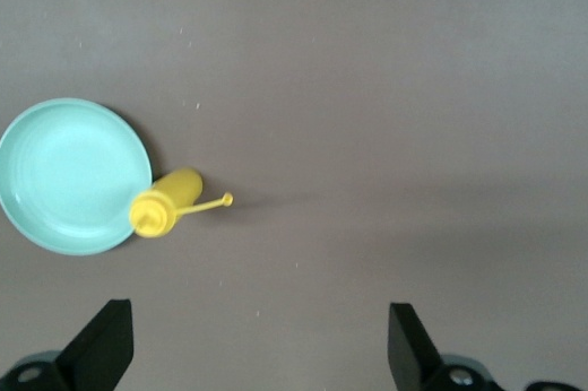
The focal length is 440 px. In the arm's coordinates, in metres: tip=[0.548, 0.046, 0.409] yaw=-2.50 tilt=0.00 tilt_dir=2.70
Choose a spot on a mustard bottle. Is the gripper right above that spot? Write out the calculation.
Mustard bottle: pixel (165, 207)
Where the gripper would land: (281, 162)
Error right in the image ≈ -0.112 m
Error up in the image ≈ -0.023 m
Image right, in the arm's axes = (cos(yaw), sin(yaw)) = (cos(-2.50), sin(-2.50)) = (-0.801, -0.598)
Image up, in the arm's axes = (-sin(yaw), cos(yaw)) = (0.598, -0.801)
Move = error right × image right + error up × image up = -0.112 × (-0.801, -0.598) + (-0.023) × (0.598, -0.801) = (0.076, 0.085) m
Goal = tip + move = (0.548, 0.046) + (0.076, 0.085) = (0.624, 0.131) m
Length of the move = √(0.076² + 0.085²) = 0.114 m
Lined up (within 0.02 m)? 0.114 ≥ 0.02, so no
